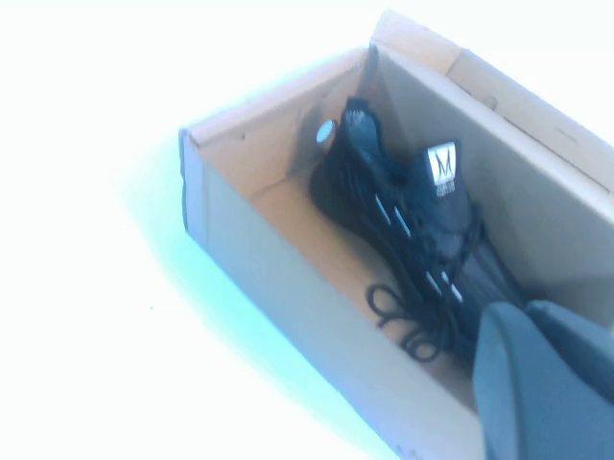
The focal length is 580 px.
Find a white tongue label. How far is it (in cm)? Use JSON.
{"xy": [442, 155], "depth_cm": 46.8}
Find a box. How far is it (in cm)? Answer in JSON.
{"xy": [538, 172], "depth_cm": 47.8}
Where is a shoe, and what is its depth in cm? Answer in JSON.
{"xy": [413, 211], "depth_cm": 48.0}
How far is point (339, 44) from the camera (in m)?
0.758
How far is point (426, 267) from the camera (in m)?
0.477
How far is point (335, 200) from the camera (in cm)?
54.7
